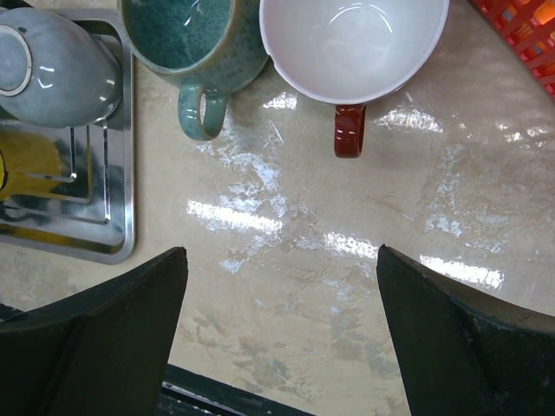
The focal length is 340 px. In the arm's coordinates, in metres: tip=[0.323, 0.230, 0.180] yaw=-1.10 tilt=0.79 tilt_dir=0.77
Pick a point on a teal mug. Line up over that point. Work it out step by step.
Teal mug: at (201, 45)
Where the gripper would land: (336, 210)
Error right in the image ≈ -0.117 m
Error up in the image ≈ 0.146 m
Image right, in the arm's axes = (cos(yaw), sin(yaw)) = (cos(-1.10), sin(-1.10)) = (0.454, -0.891)
Image up, in the arm's axes = (-sin(yaw), cos(yaw)) = (0.891, 0.454)
Move = error right * image right + error up * image up = -0.117 * (0.454, -0.891) + 0.146 * (0.891, 0.454) = (0.077, 0.171) m
New position = tip + move = (0.323, 0.230) + (0.077, 0.171) = (0.400, 0.401) m
Length of the move = sqrt(0.077^2 + 0.171^2) = 0.188 m
Lined up already (within 0.02 m)? 0.188 >= 0.02, so no
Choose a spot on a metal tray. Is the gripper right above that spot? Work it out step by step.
Metal tray: at (83, 220)
Where the gripper would land: (336, 210)
Error right in the image ≈ -0.288 m
Error up in the image ≈ -0.021 m
Image right, in the arm's axes = (cos(yaw), sin(yaw)) = (cos(-1.10), sin(-1.10)) = (0.454, -0.891)
Image up, in the arm's axes = (-sin(yaw), cos(yaw)) = (0.891, 0.454)
Move = error right * image right + error up * image up = -0.288 * (0.454, -0.891) + (-0.021) * (0.891, 0.454) = (-0.149, 0.247) m
New position = tip + move = (0.323, 0.230) + (-0.149, 0.247) = (0.174, 0.477) m
Length of the move = sqrt((-0.149)^2 + 0.247^2) = 0.288 m
Lined up (within 0.02 m)? 0.288 >= 0.02, so no
